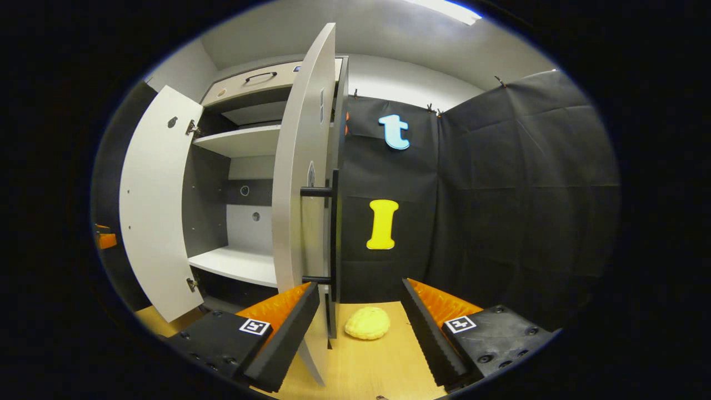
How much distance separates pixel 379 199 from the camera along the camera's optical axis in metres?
0.957

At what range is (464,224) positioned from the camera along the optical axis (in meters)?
0.820

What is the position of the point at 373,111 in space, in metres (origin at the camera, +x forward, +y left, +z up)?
(0.987, -0.108, 0.667)

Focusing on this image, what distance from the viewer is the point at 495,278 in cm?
57.1

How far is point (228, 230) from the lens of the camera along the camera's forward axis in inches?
23.05

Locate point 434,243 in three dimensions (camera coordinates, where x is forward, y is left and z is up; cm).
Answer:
(96.6, -46.3, -26.7)

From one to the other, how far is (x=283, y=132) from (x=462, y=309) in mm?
189

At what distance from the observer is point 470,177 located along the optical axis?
803 millimetres

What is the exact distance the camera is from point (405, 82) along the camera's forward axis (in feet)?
3.915

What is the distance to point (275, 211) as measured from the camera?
12.1cm

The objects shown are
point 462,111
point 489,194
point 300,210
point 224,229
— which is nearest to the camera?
point 300,210

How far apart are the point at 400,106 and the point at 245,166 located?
41.09 inches

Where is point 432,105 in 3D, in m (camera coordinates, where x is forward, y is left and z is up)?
(1.166, -0.636, 0.936)

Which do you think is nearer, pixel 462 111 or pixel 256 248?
pixel 256 248

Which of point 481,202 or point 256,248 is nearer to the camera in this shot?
point 256,248

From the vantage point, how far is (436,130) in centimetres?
104.1

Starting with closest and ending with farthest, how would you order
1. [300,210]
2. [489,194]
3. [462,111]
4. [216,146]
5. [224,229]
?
[300,210] < [216,146] < [224,229] < [489,194] < [462,111]

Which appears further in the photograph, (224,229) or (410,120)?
(410,120)

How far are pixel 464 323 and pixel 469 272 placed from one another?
0.925 metres

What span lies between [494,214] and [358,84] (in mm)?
1395

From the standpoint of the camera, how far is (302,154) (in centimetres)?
14.8

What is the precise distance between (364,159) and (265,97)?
64.6 cm

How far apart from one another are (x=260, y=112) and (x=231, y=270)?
2.023 ft
